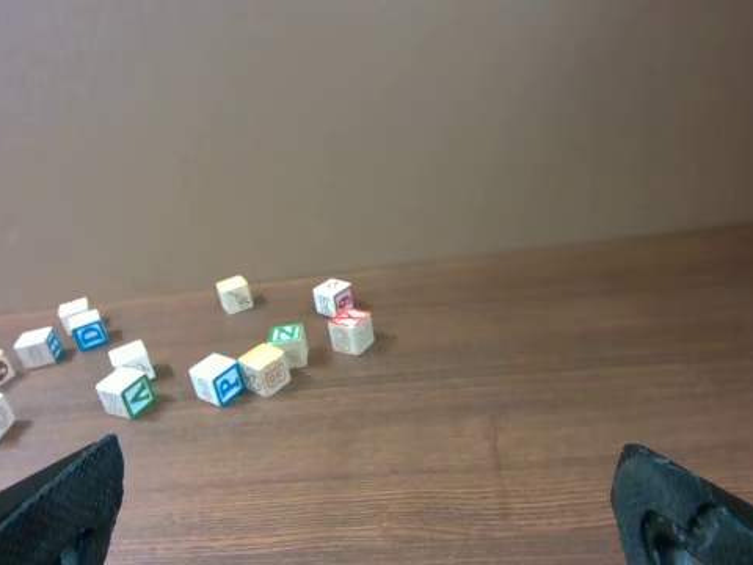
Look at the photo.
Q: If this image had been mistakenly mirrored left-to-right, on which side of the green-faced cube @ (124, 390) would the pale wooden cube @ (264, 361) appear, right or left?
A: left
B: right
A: A
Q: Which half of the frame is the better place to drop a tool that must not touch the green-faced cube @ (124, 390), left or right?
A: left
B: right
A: B
